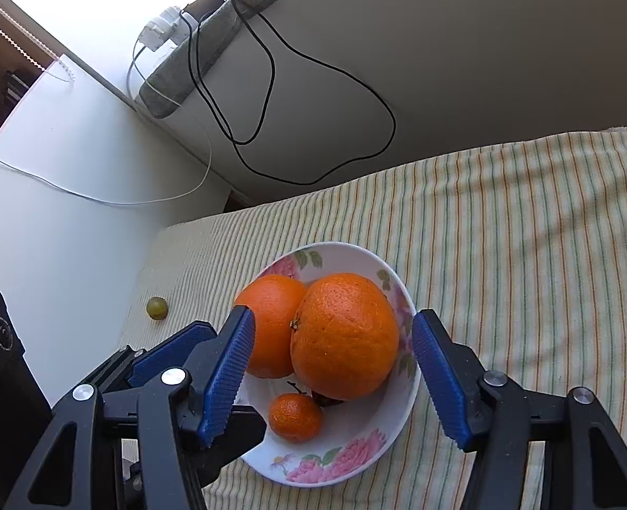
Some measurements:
Question: Is the point at <324, 168> less than 0.4 metres away from where the picture was taken?
Answer: No

Question: How far is the point at <347, 351> from me, looking through this camera?
Answer: 0.147 metres

Question: distance camera the point at <563, 86>
Answer: 0.282 metres

Question: From the point at <324, 168>, how far is the point at <563, 86>?
Answer: 0.424 metres

Question: How long would a straight line from the point at <548, 214> to the point at <471, 297> be?
Answer: 0.075 metres

